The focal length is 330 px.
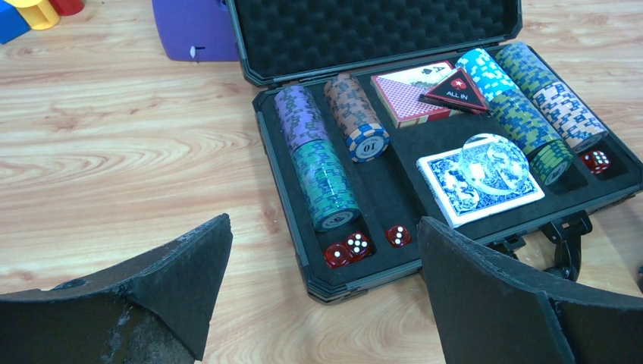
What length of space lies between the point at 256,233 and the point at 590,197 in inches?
11.73

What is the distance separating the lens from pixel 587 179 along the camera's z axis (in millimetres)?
292

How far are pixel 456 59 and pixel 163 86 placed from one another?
0.343 m

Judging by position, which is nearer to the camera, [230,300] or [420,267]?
[420,267]

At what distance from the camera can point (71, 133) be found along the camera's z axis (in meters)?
0.351

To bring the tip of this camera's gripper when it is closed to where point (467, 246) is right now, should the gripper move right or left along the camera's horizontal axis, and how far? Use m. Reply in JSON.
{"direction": "right", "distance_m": 0.048}

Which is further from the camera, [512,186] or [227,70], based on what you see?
[227,70]

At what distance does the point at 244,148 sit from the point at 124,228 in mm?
137

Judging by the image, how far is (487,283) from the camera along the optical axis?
88 millimetres

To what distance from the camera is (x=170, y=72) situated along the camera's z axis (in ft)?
1.328

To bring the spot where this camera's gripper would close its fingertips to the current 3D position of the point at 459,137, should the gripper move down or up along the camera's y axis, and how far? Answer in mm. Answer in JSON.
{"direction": "up", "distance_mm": 62}

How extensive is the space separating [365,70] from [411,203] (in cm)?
15.5

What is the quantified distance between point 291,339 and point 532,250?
239mm

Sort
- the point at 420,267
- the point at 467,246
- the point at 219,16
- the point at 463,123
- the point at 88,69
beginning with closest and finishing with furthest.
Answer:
1. the point at 467,246
2. the point at 420,267
3. the point at 463,123
4. the point at 219,16
5. the point at 88,69

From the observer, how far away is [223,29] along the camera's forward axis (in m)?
0.385

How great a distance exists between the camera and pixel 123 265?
0.090 m

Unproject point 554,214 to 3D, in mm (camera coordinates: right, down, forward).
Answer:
(190, 25, 271)

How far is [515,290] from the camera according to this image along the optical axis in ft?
0.247

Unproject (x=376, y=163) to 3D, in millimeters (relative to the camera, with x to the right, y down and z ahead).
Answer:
(46, -20, 306)

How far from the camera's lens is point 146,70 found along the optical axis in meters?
0.403

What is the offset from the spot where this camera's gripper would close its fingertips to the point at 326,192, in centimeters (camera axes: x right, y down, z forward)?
(0.1, -1.1, 10.8)

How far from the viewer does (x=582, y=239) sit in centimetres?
32.0

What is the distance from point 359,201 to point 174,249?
184 mm

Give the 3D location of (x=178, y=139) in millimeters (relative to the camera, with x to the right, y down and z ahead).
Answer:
(-162, -50, 355)

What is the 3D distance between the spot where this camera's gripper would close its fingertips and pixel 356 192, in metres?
0.125

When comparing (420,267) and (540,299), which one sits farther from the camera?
(420,267)

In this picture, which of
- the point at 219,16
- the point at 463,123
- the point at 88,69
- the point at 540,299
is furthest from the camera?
the point at 88,69
